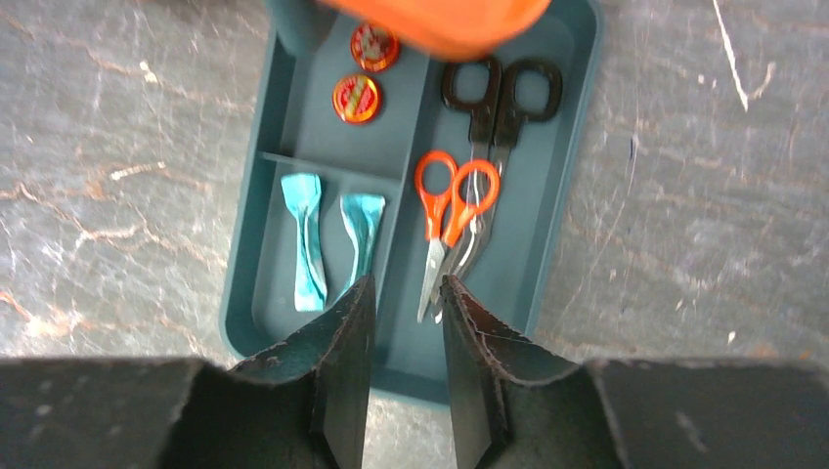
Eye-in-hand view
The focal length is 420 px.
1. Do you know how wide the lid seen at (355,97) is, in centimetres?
I'd say 2.5 centimetres.
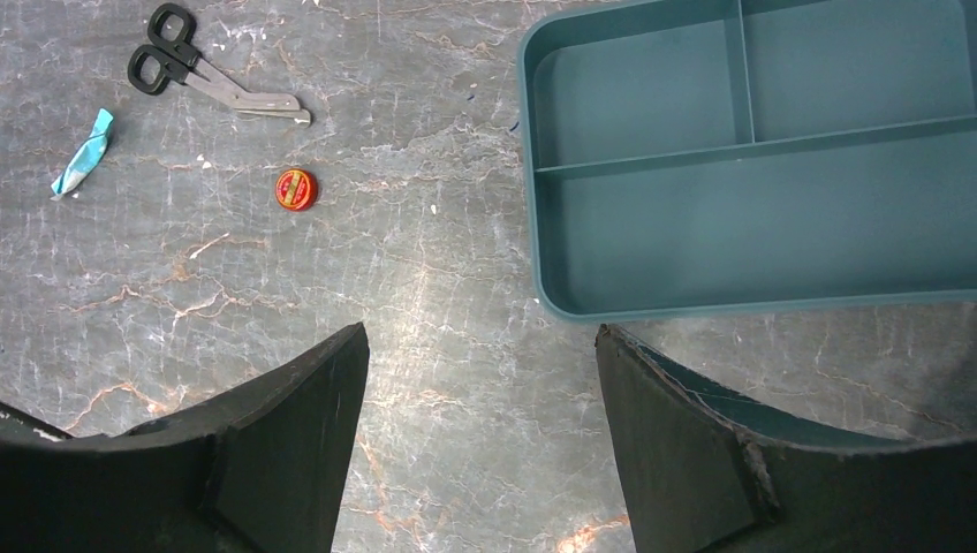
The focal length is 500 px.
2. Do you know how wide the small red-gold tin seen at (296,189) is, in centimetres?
I'd say 2.6 centimetres.
